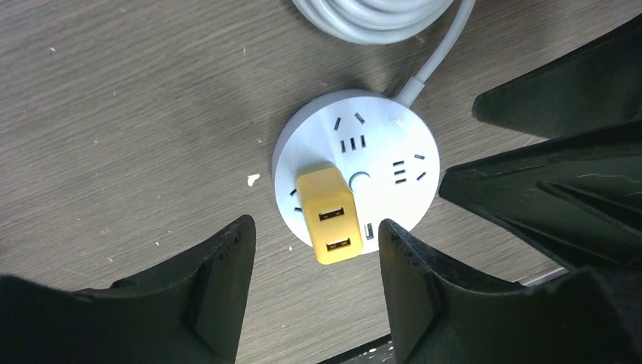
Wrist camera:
In terms of width, is the yellow plug smaller than 0.4 in? Yes or no?
no
The round white socket is the goal: which vertical direction on screen gets the yellow plug there?
up
